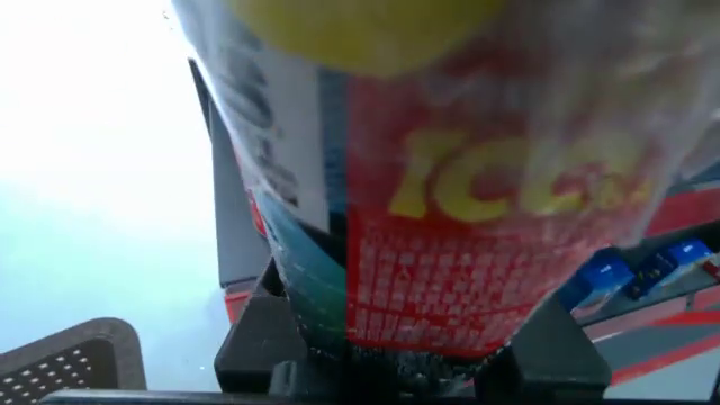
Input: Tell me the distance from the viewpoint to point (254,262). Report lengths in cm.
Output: 28.0 cm.
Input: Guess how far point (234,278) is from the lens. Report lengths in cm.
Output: 27.0 cm.
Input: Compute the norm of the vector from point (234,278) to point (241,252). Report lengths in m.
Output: 0.024 m.
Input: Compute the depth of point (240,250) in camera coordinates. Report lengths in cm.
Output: 28.9 cm.
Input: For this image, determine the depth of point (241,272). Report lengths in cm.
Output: 27.2 cm.
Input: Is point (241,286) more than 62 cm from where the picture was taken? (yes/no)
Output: No.
